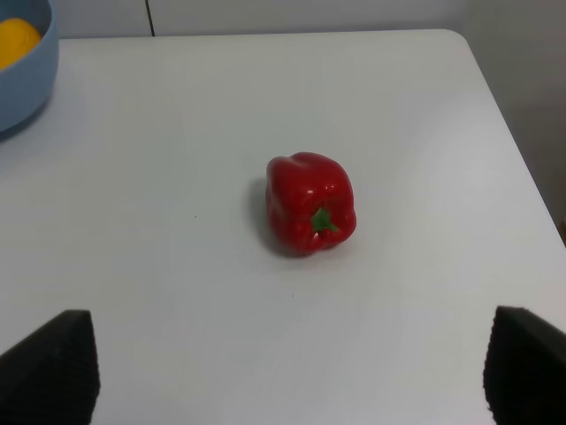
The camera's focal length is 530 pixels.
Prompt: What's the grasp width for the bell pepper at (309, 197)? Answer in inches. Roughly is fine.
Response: roughly 3 inches

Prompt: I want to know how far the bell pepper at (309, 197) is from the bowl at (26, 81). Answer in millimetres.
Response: roughly 283 millimetres

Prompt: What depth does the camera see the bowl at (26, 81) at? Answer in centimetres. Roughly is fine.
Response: roughly 49 centimetres

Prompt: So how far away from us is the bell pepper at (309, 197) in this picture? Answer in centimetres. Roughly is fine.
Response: roughly 42 centimetres

